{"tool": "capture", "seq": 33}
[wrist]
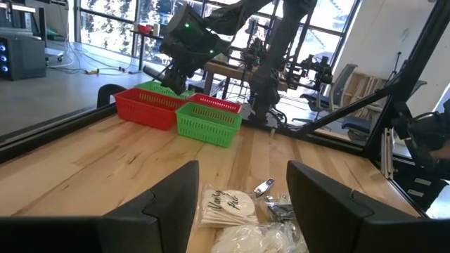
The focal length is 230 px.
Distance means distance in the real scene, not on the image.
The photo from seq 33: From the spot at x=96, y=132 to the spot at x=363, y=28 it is 4.592 m.
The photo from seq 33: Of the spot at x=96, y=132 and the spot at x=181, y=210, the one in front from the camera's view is the spot at x=181, y=210.
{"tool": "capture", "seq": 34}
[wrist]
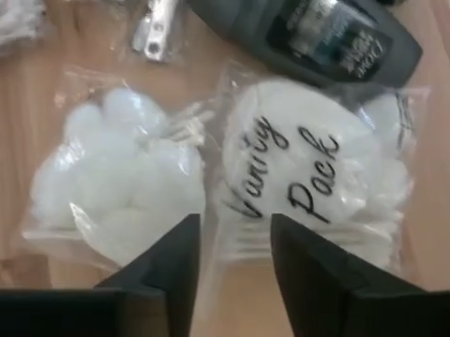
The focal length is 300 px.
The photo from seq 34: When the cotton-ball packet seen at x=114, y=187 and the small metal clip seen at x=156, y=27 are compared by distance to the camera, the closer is the cotton-ball packet.
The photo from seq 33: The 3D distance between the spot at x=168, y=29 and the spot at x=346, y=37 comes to 4.271 m.
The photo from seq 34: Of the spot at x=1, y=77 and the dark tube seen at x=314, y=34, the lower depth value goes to the dark tube seen at x=314, y=34.
